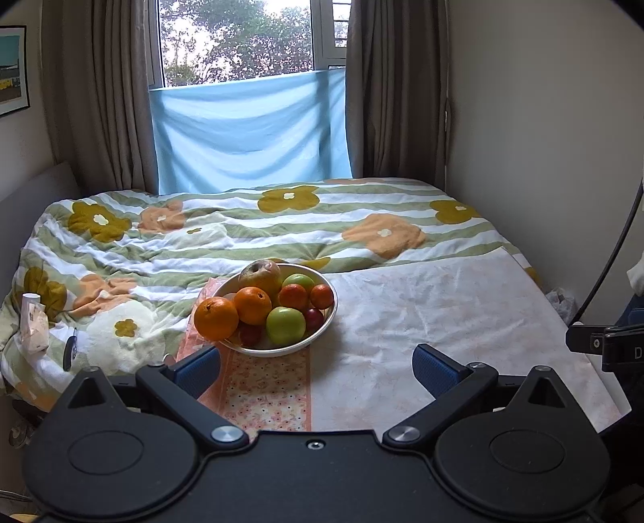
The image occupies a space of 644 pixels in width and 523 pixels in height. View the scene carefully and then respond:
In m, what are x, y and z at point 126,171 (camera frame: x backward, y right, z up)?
(-1.328, -1.034, 0.591)

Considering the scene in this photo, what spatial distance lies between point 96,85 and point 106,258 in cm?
97.6

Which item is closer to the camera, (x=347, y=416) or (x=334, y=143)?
(x=347, y=416)

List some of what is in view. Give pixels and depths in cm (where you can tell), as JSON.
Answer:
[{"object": "window", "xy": [237, 41]}, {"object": "cloth", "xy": [434, 318], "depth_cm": 44.6}, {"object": "orange", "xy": [215, 318], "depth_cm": 35.9}, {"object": "bed", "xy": [241, 238], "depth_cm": 105.0}]

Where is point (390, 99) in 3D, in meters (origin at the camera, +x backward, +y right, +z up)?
(-1.324, 0.390, 0.939)

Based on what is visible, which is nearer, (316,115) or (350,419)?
(350,419)

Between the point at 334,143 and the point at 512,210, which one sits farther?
the point at 334,143

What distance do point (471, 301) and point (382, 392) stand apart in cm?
24.3

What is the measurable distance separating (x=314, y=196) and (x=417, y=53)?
0.98m

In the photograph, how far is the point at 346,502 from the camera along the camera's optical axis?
0.141ft

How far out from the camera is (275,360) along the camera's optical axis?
0.40 m

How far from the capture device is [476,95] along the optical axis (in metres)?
1.07

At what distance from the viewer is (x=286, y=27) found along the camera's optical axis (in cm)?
119.0

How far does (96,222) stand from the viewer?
1005 mm

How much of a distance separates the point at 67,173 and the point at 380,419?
1806 millimetres

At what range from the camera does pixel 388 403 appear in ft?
1.10

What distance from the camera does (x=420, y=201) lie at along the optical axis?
123.8 cm

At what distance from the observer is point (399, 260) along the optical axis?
91.2 cm
